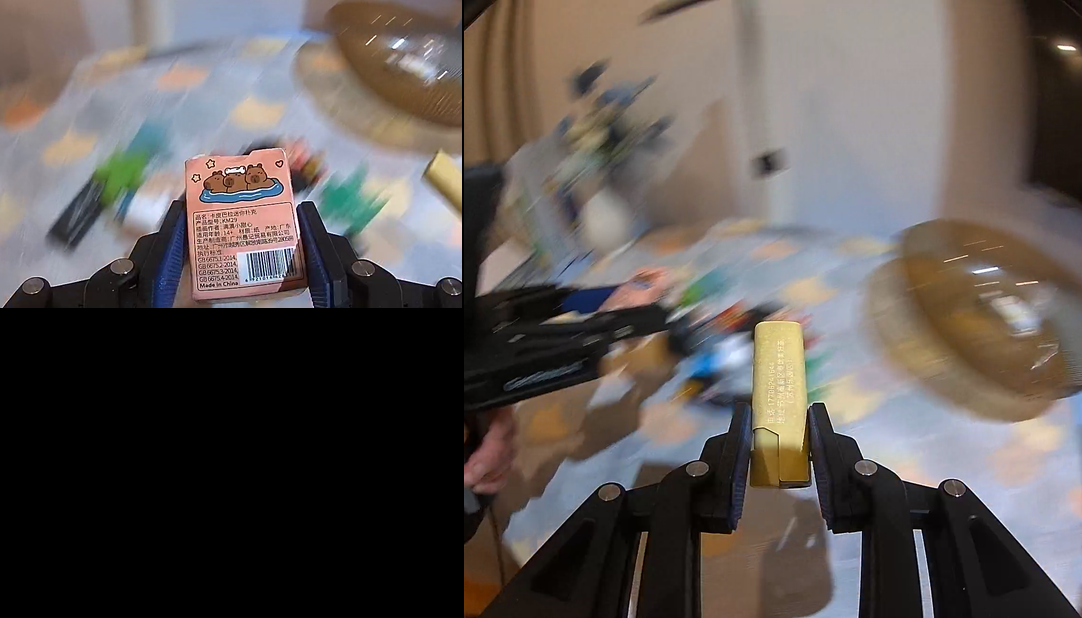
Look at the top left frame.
Width-wise, the small pink card box seen at x=244, y=226 comes in at 39 millimeters.
The range from the camera to the small pink card box seen at x=244, y=226 is 103 millimeters.
